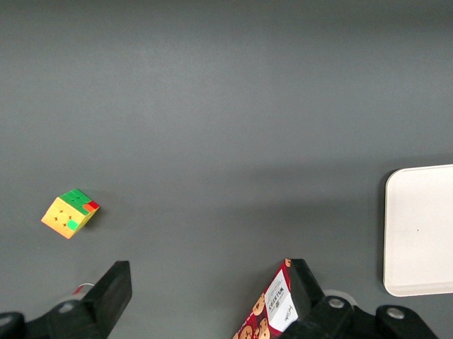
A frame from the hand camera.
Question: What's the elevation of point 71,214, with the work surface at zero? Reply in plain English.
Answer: It's 0.068m up.

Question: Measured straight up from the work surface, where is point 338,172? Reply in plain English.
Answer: It's 0.000m up.

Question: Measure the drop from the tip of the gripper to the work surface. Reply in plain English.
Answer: The drop is 0.352m.

